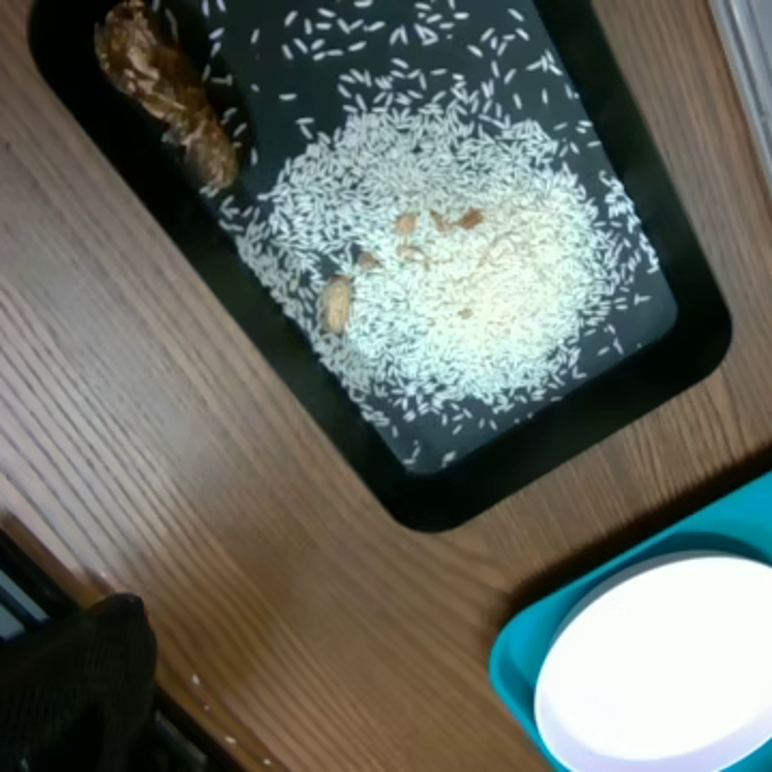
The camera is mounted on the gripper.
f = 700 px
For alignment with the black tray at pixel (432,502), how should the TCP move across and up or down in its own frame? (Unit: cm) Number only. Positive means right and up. [-3.1, -14.6]
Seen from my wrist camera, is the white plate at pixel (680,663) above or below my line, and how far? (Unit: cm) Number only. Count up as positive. -28.5
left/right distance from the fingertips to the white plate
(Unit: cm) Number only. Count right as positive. +12.3
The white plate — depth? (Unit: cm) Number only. 44.9
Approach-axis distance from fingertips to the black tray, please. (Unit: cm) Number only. 23.6
